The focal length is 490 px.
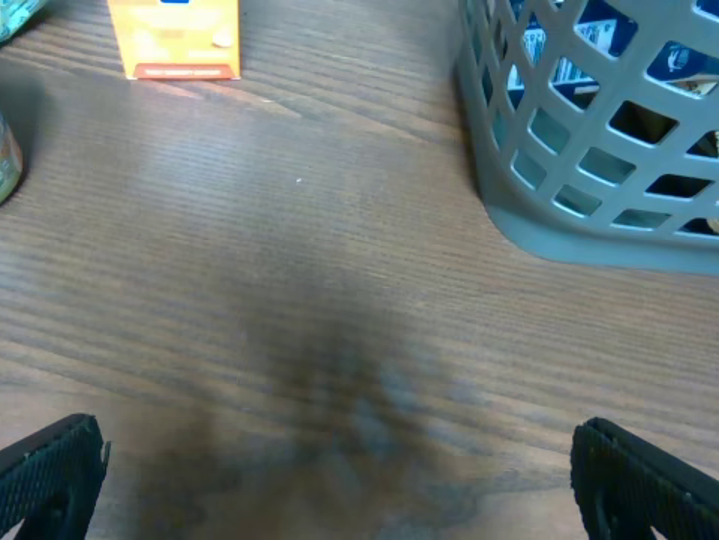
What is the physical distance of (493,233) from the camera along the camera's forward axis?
0.266 m

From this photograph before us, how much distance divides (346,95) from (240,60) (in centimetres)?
7.2

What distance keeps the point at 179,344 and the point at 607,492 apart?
165 millimetres

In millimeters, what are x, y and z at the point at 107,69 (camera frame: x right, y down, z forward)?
(-151, -120, 283)

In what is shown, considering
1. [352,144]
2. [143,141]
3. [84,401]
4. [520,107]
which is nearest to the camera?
[84,401]

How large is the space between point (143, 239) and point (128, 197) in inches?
1.08

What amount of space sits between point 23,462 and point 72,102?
254mm

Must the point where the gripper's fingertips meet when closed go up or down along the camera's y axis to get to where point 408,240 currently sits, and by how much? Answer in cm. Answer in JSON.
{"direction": "up", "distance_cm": 4.9}

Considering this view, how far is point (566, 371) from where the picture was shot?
0.228 meters

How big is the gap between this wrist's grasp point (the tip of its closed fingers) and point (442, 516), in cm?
11.2

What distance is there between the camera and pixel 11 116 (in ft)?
0.823

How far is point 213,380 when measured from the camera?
0.639ft

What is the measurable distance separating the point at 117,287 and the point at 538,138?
0.196m

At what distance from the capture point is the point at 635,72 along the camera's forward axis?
171 millimetres

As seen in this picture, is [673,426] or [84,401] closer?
[84,401]

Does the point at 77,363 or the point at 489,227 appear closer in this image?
the point at 77,363

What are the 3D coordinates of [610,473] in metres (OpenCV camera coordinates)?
(0.042, 0.034, 0.084)

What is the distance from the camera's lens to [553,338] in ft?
0.777

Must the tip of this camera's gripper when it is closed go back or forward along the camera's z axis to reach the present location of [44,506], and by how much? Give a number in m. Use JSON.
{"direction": "back", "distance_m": 0.018}

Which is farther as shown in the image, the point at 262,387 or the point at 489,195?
the point at 489,195

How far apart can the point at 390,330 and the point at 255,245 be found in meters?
0.076

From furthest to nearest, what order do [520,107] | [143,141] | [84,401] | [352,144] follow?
[352,144] > [143,141] > [520,107] > [84,401]

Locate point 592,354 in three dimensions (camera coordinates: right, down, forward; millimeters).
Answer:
(110, 40, 236)

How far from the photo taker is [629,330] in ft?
0.812

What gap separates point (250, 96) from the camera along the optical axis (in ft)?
0.959

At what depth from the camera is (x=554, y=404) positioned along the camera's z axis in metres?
0.217

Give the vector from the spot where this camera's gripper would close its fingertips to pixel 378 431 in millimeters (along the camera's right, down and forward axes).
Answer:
(13, 31, 101)
